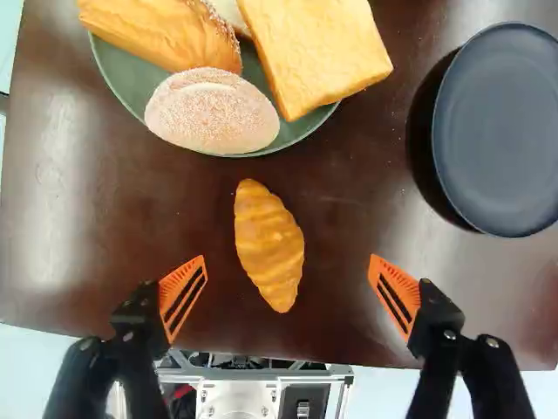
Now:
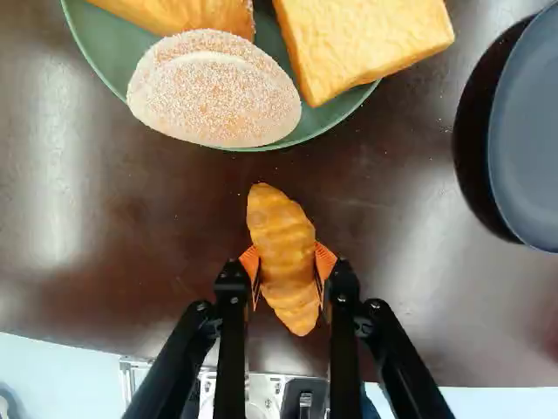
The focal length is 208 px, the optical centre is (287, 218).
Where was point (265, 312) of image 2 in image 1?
[256, 298]
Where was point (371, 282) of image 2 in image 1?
[348, 268]
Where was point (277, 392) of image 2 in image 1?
[274, 400]
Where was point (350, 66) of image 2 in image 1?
[315, 91]
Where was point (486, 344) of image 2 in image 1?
hidden
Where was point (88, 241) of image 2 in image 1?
[101, 236]
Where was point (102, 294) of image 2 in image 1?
[110, 284]
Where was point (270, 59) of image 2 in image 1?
[253, 87]
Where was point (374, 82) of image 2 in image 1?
[335, 103]
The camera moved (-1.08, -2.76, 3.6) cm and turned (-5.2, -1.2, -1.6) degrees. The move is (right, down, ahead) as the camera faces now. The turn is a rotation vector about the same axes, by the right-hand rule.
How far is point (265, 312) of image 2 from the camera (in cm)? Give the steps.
Match in image 1: (256, 298)
Lens distortion: small
Without the rotation = (256, 298) rotated by (5.2, 1.2, 1.6) degrees = (259, 276)
Parallax in y = 276 − 312 = -36 px
Pixels from centre = 276 − 218 = 58 px
Depth = (focal length × move down − pixels from centre × move ahead) / parallax = (208 × (-2.76) − 58 × 3.6) / (-36) = (-574.08 − 208.8) / (-36) = -782.88 / (-36) = 21.7 cm
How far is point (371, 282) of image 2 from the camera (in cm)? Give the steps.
Match in image 1: (348, 268)
Lens distortion: small
Without the rotation = (348, 268) rotated by (5.2, 1.2, 1.6) degrees = (350, 250)
Parallax in y = 250 − 282 = -32 px
Pixels from centre = 250 − 218 = 32 px
Depth = (focal length × move down − pixels from centre × move ahead) / parallax = (208 × (-2.76) − 32 × 3.6) / (-32) = (-574.08 − 115.2) / (-32) = -689.28 / (-32) = 21.5 cm
